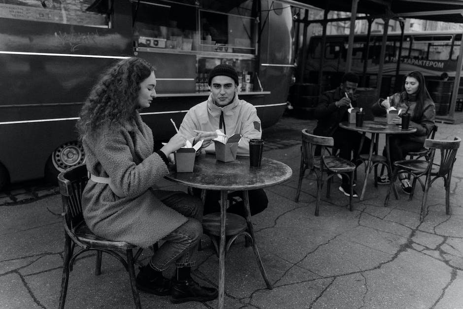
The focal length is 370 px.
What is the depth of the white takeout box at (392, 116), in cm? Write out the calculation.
Edge pixels: (392, 106), (392, 124)
Physical size ≈ 21.9 cm
Size in the image = 124 - 106 = 18 px
Depth = focal length × physical size / size in the image = 370 × 21.9 / 18 = 450.2 cm
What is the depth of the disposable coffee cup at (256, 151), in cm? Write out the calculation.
Edge pixels: (256, 138), (256, 167)
Physical size ≈ 19.0 cm
Size in the image = 167 - 138 = 29 px
Depth = focal length × physical size / size in the image = 370 × 19.0 / 29 = 242.4 cm
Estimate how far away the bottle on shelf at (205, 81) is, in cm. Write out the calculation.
Edge pixels: (207, 75), (206, 91)
Physical size ≈ 26.0 cm
Size in the image = √((207 - 206)² + (91 - 75)²) = 16 px
Depth = focal length × physical size / size in the image = 370 × 26.0 / 16 = 601.2 cm
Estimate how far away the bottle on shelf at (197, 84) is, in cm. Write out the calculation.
Edge pixels: (198, 74), (197, 91)
Physical size ≈ 27.2 cm
Size in the image = √((198 - 197)² + (91 - 74)²) = 17 px
Depth = focal length × physical size / size in the image = 370 × 27.2 / 17 = 592.0 cm
